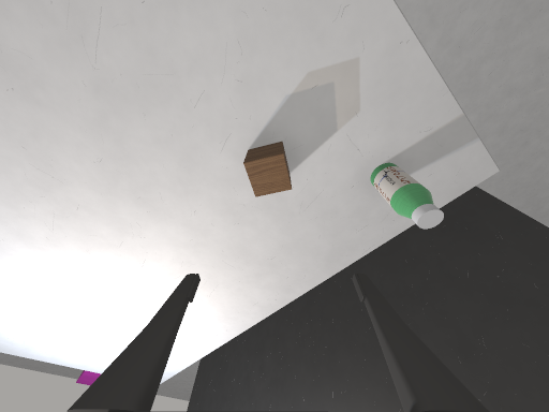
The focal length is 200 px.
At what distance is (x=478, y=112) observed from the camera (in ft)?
2.744

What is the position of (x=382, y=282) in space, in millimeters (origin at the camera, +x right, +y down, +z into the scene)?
(324, 231, 594)

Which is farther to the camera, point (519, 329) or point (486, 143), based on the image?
point (486, 143)

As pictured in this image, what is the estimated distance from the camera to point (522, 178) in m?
1.008

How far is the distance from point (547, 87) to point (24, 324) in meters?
2.115

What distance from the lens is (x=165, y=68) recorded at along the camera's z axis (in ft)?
0.857

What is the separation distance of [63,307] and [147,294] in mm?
290

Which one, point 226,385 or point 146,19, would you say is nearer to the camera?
point 146,19

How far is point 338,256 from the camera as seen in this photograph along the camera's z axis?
46.3 centimetres

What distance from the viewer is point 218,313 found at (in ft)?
2.008

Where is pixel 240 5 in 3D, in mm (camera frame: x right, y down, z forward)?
(-39, -231, 228)

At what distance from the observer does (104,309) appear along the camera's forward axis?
0.603m

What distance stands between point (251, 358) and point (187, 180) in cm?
88.0

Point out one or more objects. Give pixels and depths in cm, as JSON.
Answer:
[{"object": "bottle", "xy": [406, 195], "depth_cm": 26.2}, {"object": "cube", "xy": [268, 170], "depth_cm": 28.0}]

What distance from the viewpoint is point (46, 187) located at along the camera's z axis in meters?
0.364

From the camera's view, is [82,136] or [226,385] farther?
[226,385]

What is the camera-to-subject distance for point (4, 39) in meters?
0.246

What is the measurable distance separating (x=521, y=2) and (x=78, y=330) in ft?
6.098
